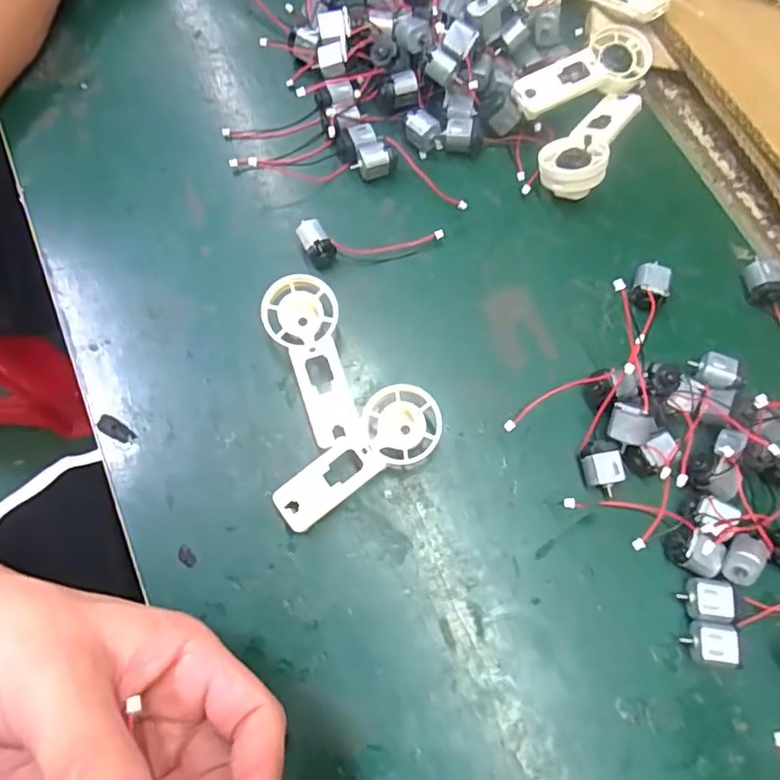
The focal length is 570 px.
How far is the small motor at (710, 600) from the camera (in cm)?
28.2
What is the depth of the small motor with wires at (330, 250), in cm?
34.2
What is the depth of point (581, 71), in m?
0.359
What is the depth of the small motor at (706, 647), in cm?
27.6
